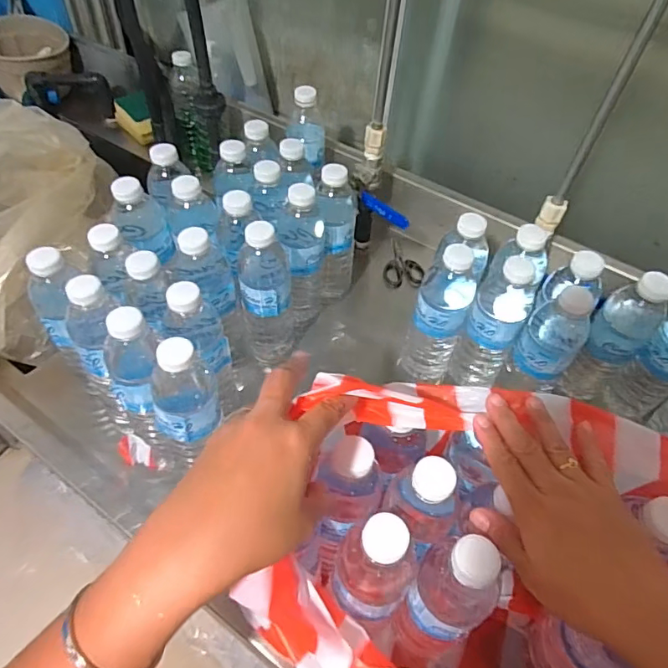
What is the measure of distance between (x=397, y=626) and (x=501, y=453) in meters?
0.228

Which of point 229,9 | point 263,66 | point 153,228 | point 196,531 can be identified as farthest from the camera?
point 263,66

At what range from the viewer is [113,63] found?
1043mm

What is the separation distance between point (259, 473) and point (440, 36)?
70.6 cm

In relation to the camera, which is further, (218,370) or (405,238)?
(405,238)

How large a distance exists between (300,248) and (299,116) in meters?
0.245

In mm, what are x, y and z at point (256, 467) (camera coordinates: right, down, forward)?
(-41, 71, 264)

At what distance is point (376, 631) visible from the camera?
46.4 cm

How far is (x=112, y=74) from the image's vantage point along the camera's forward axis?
1041 millimetres

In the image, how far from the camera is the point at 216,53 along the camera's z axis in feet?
2.745

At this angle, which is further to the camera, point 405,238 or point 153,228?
point 405,238

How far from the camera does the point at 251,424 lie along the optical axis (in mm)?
281

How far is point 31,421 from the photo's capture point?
580 mm

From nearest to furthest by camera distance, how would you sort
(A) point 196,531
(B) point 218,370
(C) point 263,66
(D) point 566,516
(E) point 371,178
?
(A) point 196,531, (D) point 566,516, (B) point 218,370, (E) point 371,178, (C) point 263,66

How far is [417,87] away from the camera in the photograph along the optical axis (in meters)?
0.773

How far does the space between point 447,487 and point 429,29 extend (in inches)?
25.88

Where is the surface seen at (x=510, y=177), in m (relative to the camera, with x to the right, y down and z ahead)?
(0.275, -0.245, 0.769)

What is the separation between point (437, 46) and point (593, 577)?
715 millimetres

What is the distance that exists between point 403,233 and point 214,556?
26.02 inches

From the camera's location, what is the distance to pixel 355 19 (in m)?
0.813

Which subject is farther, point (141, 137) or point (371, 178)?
point (141, 137)

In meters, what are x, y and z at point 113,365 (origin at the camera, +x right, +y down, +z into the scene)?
(-0.209, 0.030, 0.468)

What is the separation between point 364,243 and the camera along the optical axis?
0.799 meters
